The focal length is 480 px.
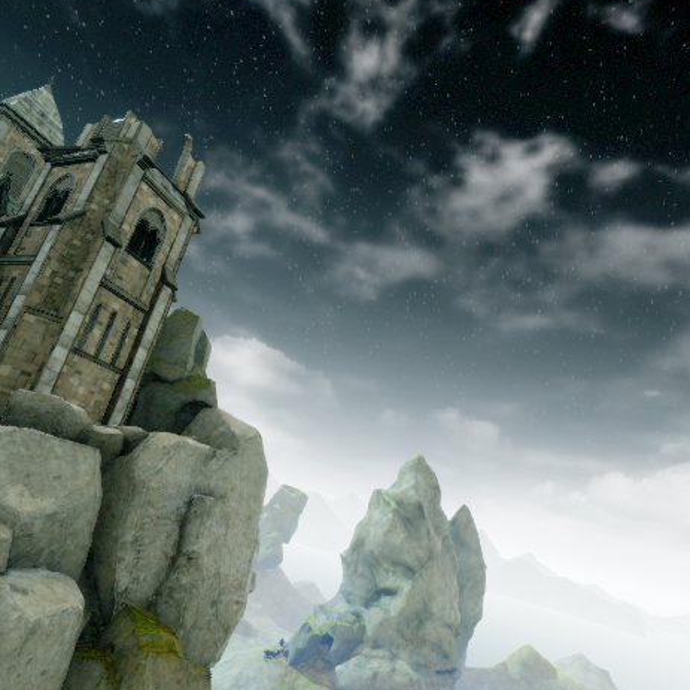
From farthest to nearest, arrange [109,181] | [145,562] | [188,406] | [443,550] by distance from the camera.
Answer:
[443,550]
[188,406]
[109,181]
[145,562]

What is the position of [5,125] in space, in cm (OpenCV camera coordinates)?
(-2337, -1504, 3202)

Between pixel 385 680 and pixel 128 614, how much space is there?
41.8m

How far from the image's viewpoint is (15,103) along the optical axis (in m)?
32.9

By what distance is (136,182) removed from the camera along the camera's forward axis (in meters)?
23.8

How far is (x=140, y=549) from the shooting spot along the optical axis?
61.9 ft

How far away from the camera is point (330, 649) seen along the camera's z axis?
180 feet

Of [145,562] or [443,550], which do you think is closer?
[145,562]

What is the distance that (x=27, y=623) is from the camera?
13006 millimetres

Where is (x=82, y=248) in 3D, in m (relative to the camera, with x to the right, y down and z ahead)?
(-12.30, -4.53, 21.97)

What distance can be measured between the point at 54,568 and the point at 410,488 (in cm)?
5663

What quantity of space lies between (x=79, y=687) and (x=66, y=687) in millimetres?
395

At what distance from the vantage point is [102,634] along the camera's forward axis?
17.4 metres

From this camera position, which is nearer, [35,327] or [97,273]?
[35,327]

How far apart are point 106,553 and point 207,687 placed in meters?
6.16

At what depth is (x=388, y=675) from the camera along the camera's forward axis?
4969 centimetres

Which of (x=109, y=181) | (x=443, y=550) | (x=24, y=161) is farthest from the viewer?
(x=443, y=550)

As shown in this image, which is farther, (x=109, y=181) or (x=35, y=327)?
(x=109, y=181)

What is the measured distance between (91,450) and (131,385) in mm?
6204

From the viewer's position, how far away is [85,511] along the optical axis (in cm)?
1729

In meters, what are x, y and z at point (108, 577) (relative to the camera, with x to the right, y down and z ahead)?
(-9.10, 8.90, 18.15)

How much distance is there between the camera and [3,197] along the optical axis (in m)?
19.6

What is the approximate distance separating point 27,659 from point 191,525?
7968 mm
